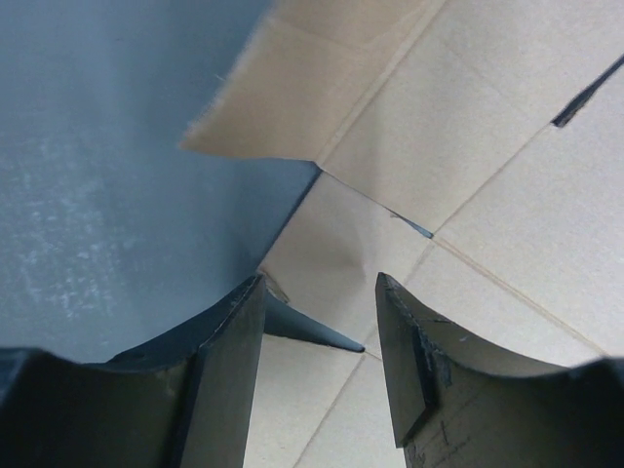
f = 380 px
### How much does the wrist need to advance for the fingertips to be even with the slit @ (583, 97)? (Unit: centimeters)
Around 7cm to go.

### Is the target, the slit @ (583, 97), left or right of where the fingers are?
Right, judging by the image.

